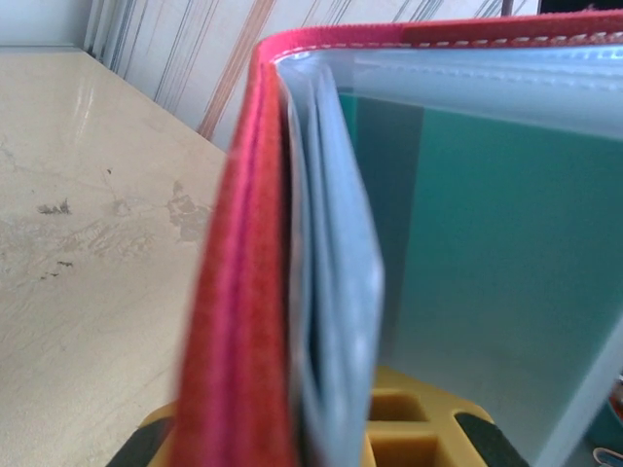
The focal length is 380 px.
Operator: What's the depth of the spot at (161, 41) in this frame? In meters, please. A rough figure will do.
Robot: Its depth is about 0.69 meters.
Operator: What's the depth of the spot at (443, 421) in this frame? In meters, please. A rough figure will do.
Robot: Its depth is about 0.06 meters.
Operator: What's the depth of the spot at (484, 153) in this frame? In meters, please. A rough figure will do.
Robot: Its depth is about 0.08 meters.
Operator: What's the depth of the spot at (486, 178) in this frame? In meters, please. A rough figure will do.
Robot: Its depth is about 0.09 meters.
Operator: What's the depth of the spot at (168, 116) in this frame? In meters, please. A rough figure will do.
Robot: Its depth is about 0.66 meters.
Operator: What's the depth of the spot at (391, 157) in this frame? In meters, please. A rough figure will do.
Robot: Its depth is about 0.09 meters.
